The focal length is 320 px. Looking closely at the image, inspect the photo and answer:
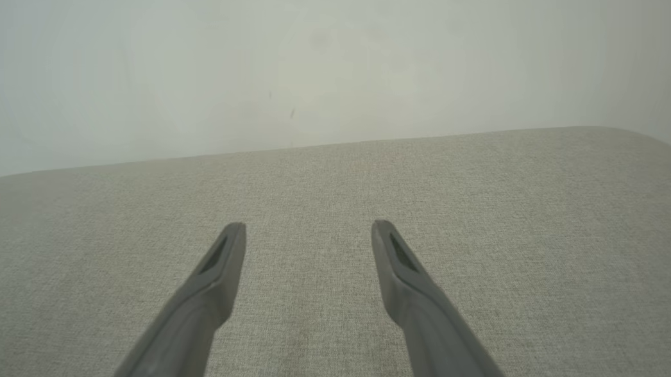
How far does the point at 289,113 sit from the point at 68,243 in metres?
0.383

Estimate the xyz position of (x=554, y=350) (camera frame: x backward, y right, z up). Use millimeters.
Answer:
(-157, 115, -84)

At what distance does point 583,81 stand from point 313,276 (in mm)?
547

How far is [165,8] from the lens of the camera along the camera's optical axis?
1.603 feet

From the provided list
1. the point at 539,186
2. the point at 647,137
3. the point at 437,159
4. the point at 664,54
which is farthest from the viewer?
the point at 664,54

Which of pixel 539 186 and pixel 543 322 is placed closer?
pixel 543 322

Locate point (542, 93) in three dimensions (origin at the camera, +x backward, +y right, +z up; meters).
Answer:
(-0.521, 0.328, 0.150)

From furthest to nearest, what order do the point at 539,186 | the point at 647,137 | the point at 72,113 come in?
the point at 72,113 > the point at 647,137 > the point at 539,186

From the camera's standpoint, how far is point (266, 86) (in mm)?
540

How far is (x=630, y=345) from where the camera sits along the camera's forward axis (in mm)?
156

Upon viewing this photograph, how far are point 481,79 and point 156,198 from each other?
0.495m

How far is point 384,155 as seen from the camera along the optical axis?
0.370 meters

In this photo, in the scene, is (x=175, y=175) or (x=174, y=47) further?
(x=174, y=47)

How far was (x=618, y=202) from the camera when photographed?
0.843 feet

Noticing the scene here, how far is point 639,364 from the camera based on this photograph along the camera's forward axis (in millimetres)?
147

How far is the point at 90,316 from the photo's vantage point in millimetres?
195

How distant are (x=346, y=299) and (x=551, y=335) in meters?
0.114

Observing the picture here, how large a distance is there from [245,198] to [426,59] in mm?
369

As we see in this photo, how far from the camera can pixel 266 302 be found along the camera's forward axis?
19.5cm

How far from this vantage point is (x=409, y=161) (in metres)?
0.345

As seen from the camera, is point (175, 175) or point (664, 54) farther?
point (664, 54)

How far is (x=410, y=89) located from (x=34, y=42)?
0.646 meters

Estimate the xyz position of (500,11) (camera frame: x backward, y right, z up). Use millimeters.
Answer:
(-472, 233, 249)
